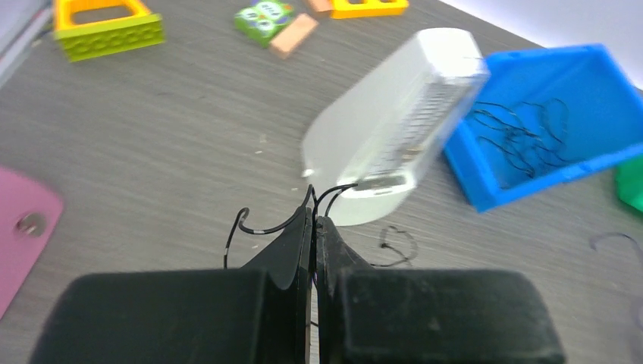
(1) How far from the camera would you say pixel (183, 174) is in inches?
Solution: 12.6
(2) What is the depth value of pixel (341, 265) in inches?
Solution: 3.4
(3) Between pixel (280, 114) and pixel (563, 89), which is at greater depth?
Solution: pixel (563, 89)
